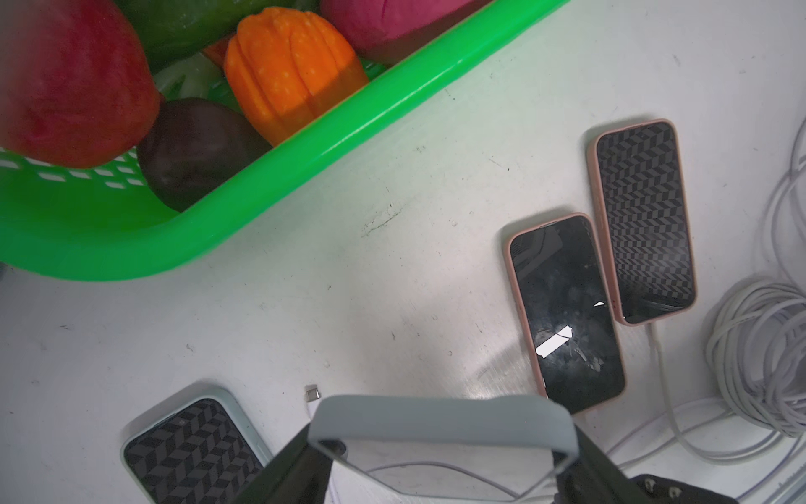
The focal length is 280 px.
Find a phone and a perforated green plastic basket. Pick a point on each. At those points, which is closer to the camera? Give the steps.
Phone: pixel (550, 256), depth ~ 22.3 cm
Perforated green plastic basket: pixel (85, 223), depth ~ 11.6 cm
Compare the depths: 11.6 < 22.3
Closer to the camera: perforated green plastic basket
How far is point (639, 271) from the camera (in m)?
0.233
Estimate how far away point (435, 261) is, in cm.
22.2
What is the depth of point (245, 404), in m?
0.209
